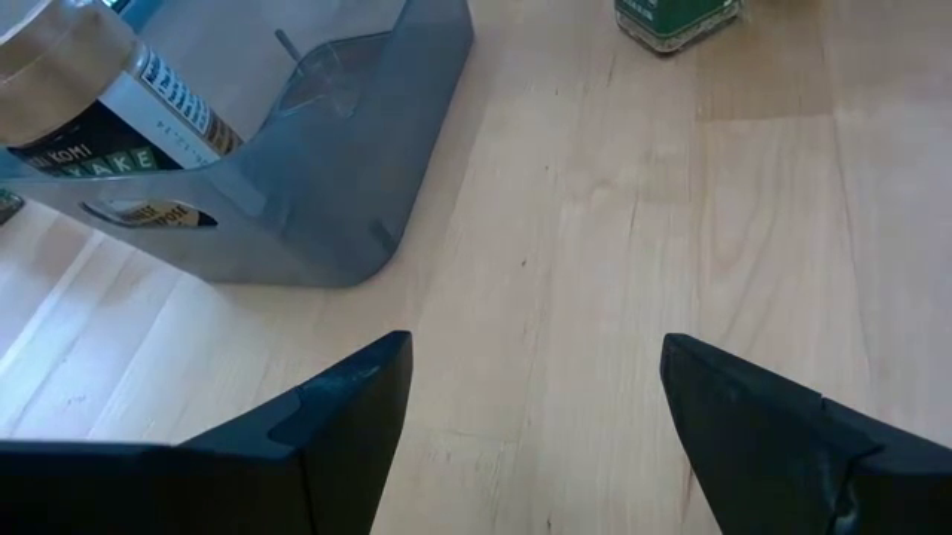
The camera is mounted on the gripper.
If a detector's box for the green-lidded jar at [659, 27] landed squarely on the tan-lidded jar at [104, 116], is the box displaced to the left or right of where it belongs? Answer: left
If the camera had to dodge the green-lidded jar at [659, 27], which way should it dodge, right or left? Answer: left
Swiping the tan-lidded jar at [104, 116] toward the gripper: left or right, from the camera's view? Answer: right
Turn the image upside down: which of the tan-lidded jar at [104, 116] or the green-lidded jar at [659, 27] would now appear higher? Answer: the tan-lidded jar
